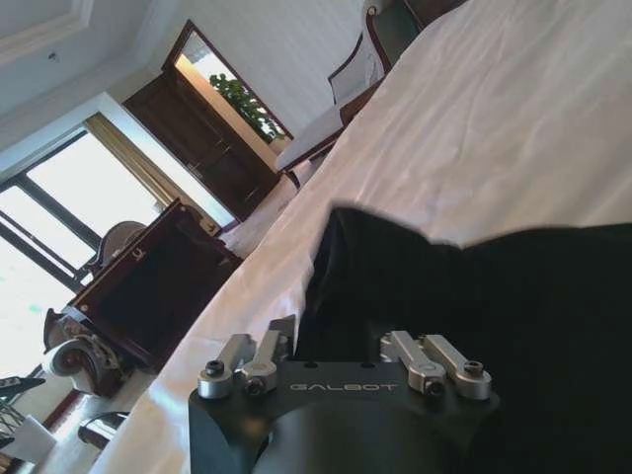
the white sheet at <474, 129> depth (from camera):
48.5 cm
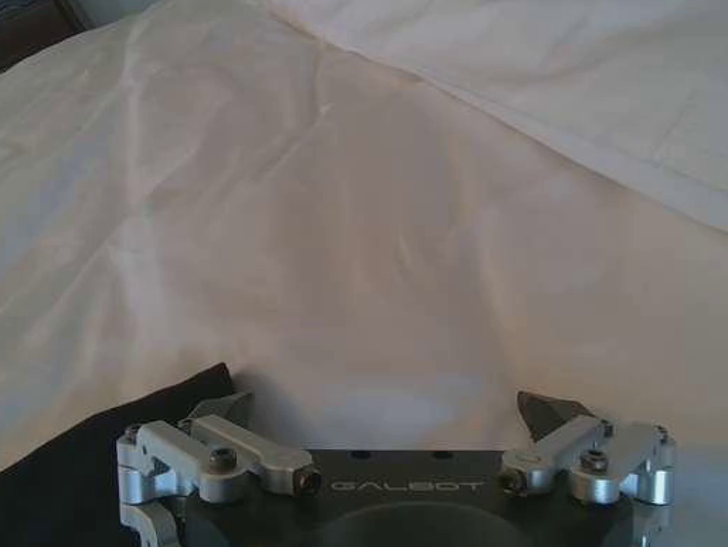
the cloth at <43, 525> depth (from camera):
20.2 cm
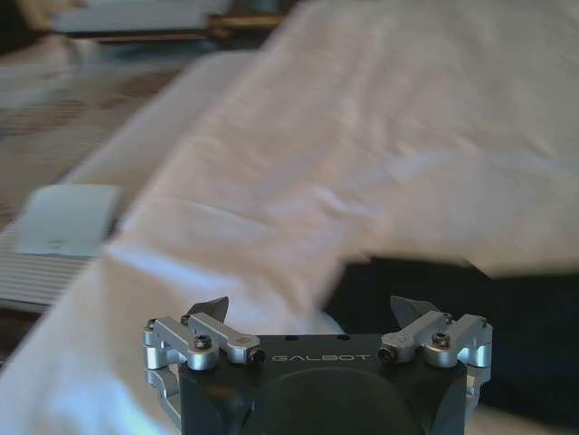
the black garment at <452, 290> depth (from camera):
33.6 cm
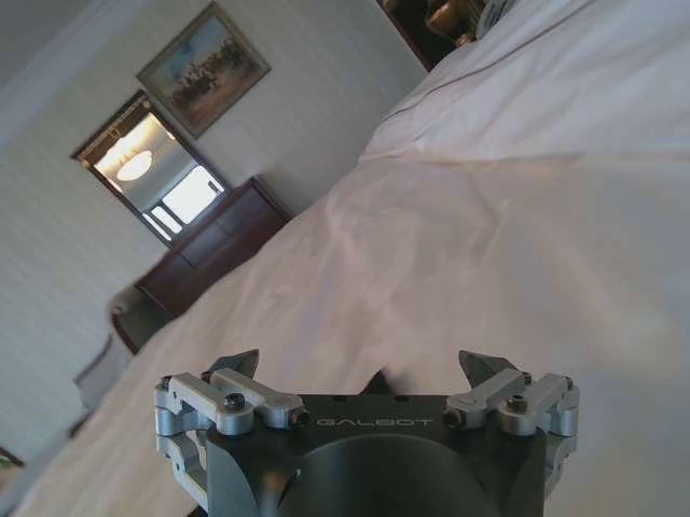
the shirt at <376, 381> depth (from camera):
33.1 cm
